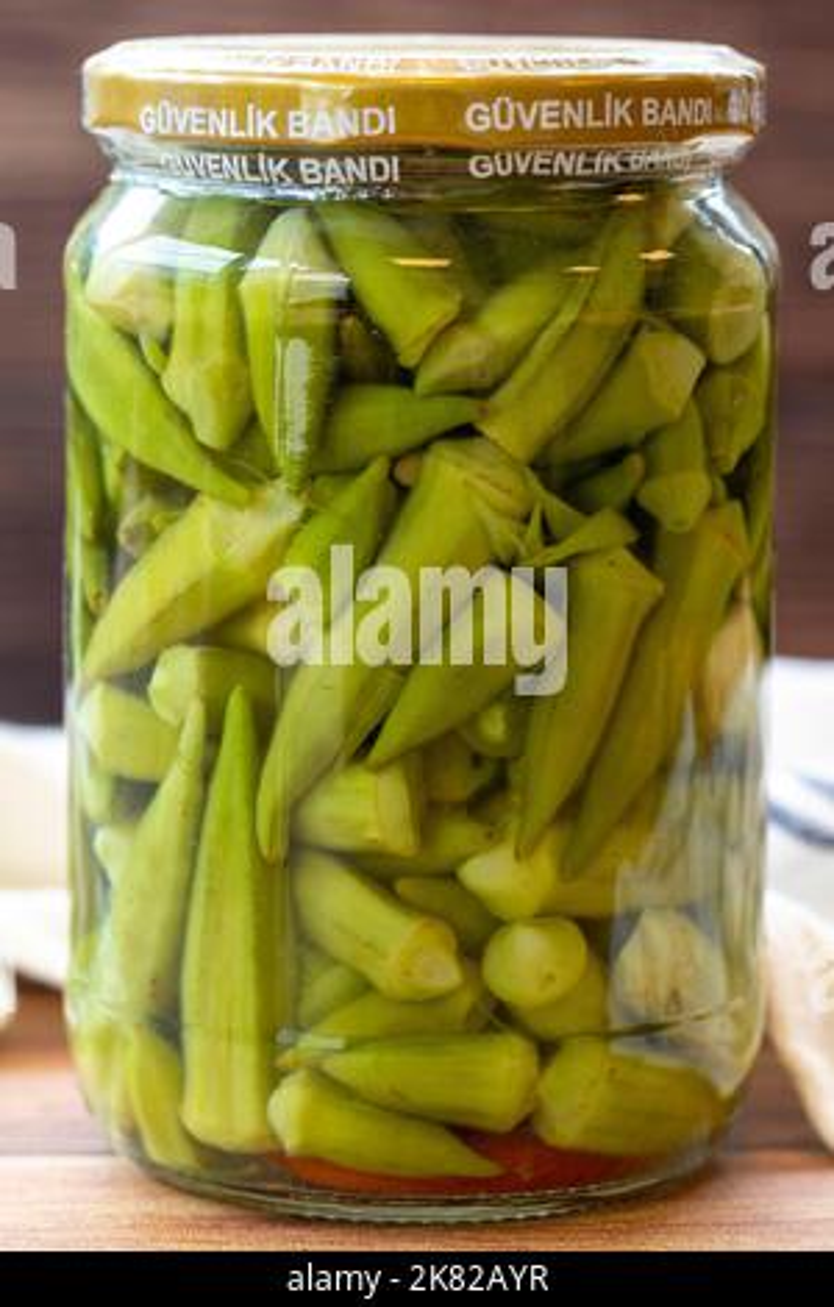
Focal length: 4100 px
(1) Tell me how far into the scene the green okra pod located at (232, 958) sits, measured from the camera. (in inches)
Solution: 20.5 in.
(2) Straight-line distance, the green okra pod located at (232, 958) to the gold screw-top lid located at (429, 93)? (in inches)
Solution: 4.4 in.
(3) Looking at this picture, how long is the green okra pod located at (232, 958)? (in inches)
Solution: 2.3 in.
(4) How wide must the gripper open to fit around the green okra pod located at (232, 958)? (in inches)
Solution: 0.5 in.
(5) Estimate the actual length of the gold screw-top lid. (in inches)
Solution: 3.3 in.
